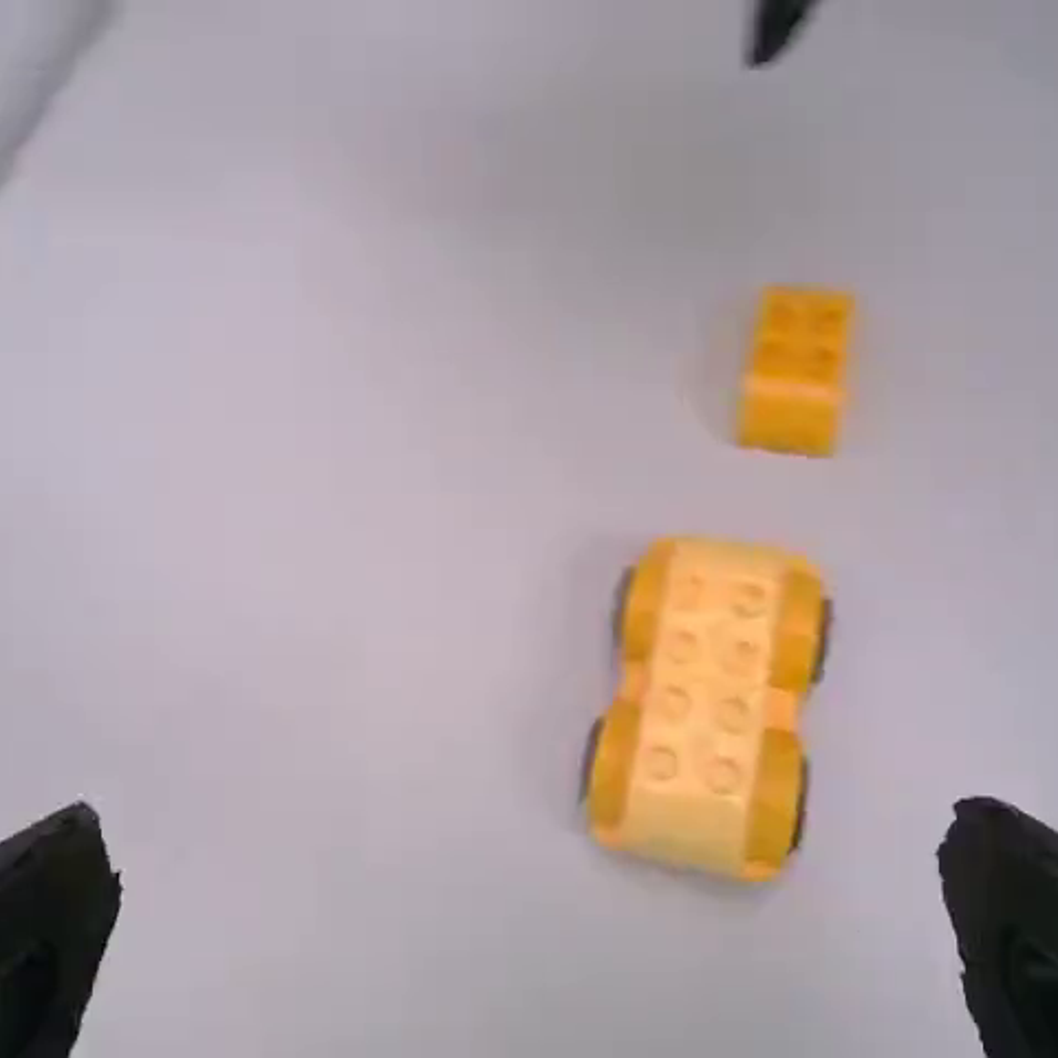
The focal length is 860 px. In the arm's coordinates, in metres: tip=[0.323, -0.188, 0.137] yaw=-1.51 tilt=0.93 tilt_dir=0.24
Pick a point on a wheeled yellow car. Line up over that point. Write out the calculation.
Wheeled yellow car: at (695, 759)
Where the gripper would land: (674, 913)
Offset right in the picture ≈ 0.011 m
Offset up in the picture ≈ 0.036 m
Picture right, in the arm's axes = (cos(yaw), sin(yaw)) = (cos(-1.51), sin(-1.51)) = (0.061, -0.998)
Picture up, in the arm's axes = (-sin(yaw), cos(yaw)) = (0.998, 0.061)
Move = offset right × picture right + offset up × picture up = 0.011 × (0.061, -0.998) + 0.036 × (0.998, 0.061) = (0.037, -0.009) m
Target = tip + move = (0.323, -0.188) + (0.037, -0.009) = (0.360, -0.197) m
Length of the move = √(0.037² + (-0.009)²) = 0.038 m
Lined up before moving (within 0.02 m)? 0.038 ≥ 0.02, so no
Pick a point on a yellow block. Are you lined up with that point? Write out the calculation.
Yellow block: at (794, 380)
Where the gripper would land: (674, 913)
Offset right in the picture ≈ 0.054 m
Offset up in the picture ≈ 0.157 m
Picture right, in the arm's axes = (cos(yaw), sin(yaw)) = (cos(-1.51), sin(-1.51)) = (0.061, -0.998)
Picture up, in the arm's axes = (-sin(yaw), cos(yaw)) = (0.998, 0.061)
Move = offset right × picture right + offset up × picture up = 0.054 × (0.061, -0.998) + 0.157 × (0.998, 0.061) = (0.160, -0.044) m
Target = tip + move = (0.323, -0.188) + (0.160, -0.044) = (0.483, -0.232) m
Length of the move = √(0.160² + (-0.044)²) = 0.166 m
Lined up (within 0.02 m)? 0.166 ≥ 0.02, so no
